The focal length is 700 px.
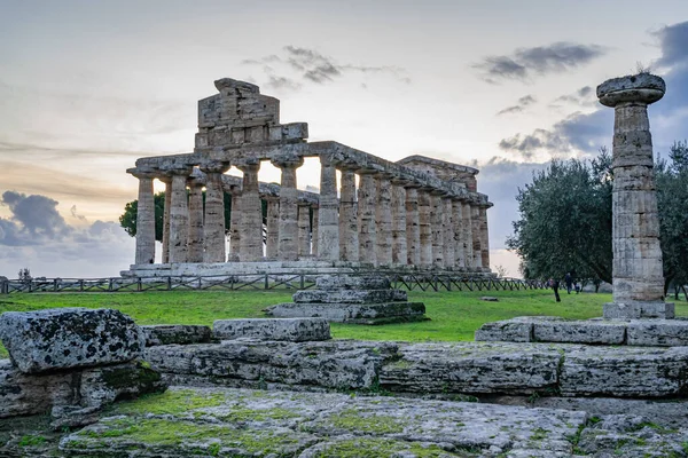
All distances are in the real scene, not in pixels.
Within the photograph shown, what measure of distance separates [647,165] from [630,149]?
645 mm

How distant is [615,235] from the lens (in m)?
19.7

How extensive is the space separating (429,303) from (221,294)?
7980 millimetres

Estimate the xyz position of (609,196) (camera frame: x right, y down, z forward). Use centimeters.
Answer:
(1194, -147, 3169)

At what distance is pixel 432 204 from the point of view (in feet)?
169

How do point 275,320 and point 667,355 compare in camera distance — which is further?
point 275,320

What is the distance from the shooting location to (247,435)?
466 cm

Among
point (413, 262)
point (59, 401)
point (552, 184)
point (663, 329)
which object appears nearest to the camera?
point (59, 401)

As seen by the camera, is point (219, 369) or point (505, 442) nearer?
point (505, 442)

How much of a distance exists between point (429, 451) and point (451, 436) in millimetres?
323

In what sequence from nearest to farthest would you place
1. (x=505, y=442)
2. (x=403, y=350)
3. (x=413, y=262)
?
(x=505, y=442) < (x=403, y=350) < (x=413, y=262)

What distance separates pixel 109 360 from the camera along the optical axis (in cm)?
606

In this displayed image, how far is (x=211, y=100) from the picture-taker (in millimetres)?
42031

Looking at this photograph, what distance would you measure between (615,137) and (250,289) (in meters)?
16.4

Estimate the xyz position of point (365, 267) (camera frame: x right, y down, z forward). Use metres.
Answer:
(1.16, 2.10, 38.56)

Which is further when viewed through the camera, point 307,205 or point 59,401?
point 307,205

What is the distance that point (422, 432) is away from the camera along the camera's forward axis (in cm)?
459

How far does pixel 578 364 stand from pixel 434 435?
2434 mm

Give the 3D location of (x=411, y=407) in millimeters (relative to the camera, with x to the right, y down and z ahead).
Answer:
(507, 1348, 5324)

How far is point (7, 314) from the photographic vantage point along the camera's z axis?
608 cm

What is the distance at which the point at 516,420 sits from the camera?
15.7 ft

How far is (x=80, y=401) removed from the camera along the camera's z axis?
590cm

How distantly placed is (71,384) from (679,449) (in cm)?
465
